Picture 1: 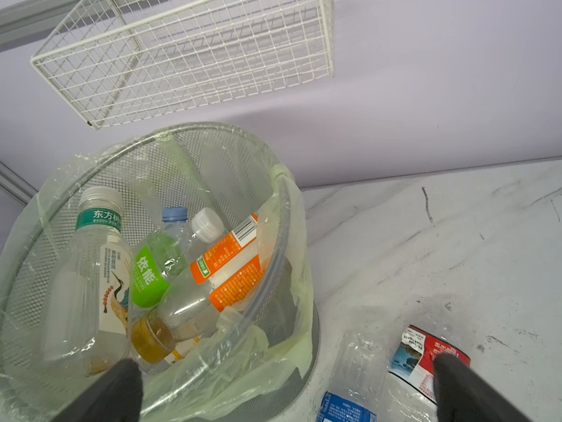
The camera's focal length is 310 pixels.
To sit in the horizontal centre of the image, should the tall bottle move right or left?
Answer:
right
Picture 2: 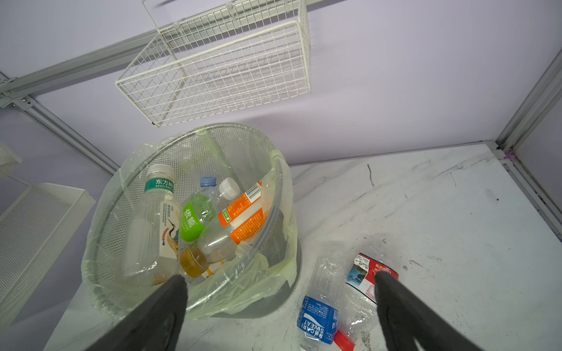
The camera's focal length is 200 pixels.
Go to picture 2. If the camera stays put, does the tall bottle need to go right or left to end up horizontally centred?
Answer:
right
